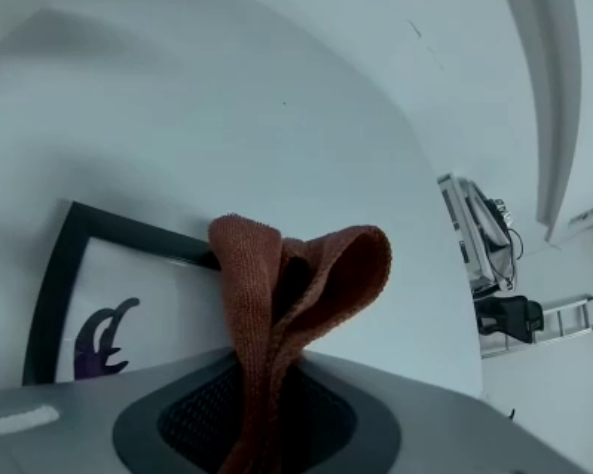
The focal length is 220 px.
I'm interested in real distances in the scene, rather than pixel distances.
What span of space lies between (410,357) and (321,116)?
354 mm

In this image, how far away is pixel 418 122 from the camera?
839mm

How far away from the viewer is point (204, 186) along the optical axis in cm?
15.1

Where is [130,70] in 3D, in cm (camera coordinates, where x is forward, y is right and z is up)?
(13.6, -14.0, 14.7)

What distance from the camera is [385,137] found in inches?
19.25

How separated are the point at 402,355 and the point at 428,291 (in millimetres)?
153

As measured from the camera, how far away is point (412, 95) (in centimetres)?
72.3

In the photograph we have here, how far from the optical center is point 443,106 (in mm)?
756

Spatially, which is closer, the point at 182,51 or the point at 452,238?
the point at 182,51

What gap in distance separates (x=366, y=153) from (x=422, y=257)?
207 mm

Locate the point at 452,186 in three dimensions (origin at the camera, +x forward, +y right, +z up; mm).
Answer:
(1139, 882, 281)

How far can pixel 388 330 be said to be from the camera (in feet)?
0.78

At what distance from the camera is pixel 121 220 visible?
9.8 cm

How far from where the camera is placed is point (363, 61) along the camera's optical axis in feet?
1.98

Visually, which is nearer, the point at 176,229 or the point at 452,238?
the point at 176,229

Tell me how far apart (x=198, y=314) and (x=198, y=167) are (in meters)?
0.10

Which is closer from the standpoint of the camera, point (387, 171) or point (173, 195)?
point (173, 195)
